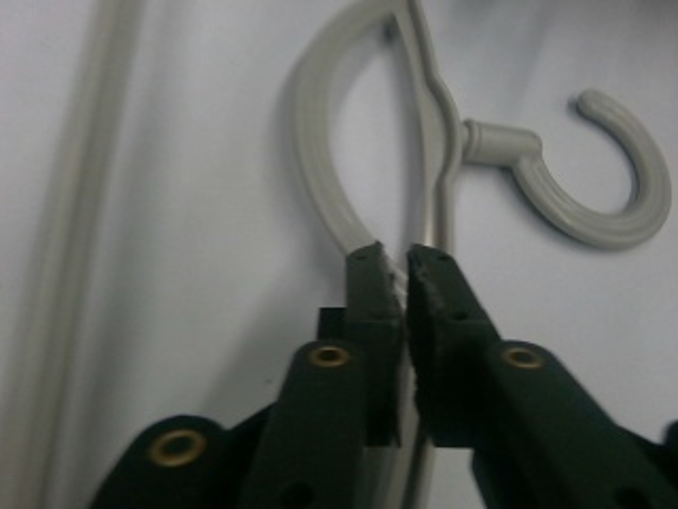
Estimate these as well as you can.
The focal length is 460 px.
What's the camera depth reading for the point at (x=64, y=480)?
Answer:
Its depth is about 10.4 cm.
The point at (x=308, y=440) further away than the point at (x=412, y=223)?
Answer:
No.
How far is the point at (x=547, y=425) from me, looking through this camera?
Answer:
It's roughly 5.6 cm from the lens.
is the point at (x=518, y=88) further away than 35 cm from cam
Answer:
No.
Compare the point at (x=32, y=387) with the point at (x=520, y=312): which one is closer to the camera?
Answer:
The point at (x=32, y=387) is in front.
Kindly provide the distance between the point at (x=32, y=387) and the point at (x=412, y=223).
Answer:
Around 10.8 cm, point to point.
